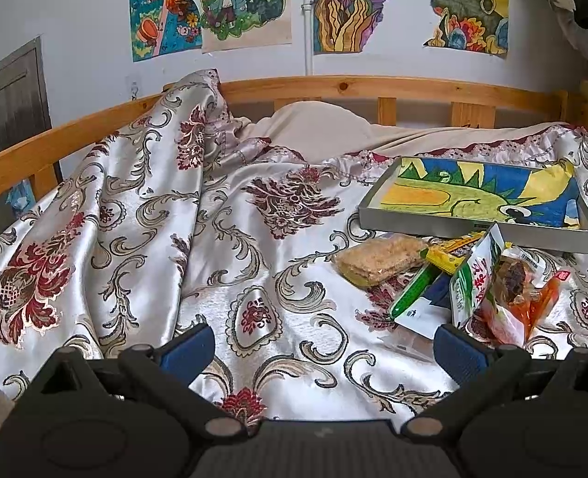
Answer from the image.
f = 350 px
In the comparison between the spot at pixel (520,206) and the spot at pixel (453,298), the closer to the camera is the spot at pixel (453,298).
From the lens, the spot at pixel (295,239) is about 487 millimeters away.
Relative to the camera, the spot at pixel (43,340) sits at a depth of 223 millimeters.
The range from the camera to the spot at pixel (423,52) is 740 millimeters.
